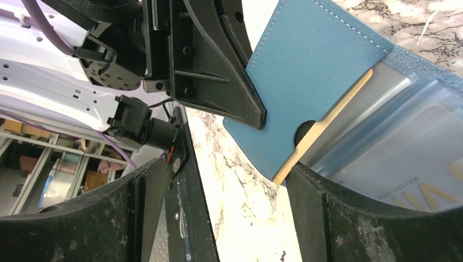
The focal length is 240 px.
Operator: The gripper tips — how far from the credit cards near 404,158?
a) 5.8 centimeters
b) 14.9 centimeters
c) 9.3 centimeters
d) 3.6 centimeters
Robot: c)
Operator: Check whether the yellow card near 327,117 sits less than 9 centimeters away from the jaw tips.
a) No
b) Yes
Robot: b)
